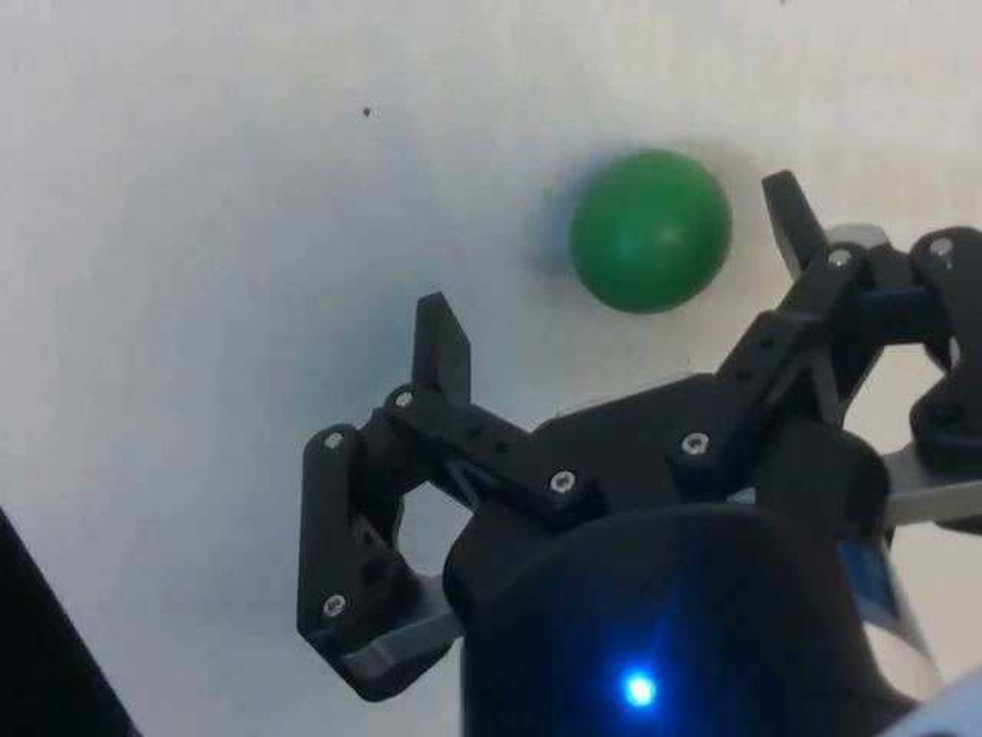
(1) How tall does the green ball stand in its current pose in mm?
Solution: Approximately 42 mm.
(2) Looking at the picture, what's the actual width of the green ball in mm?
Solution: Approximately 43 mm.
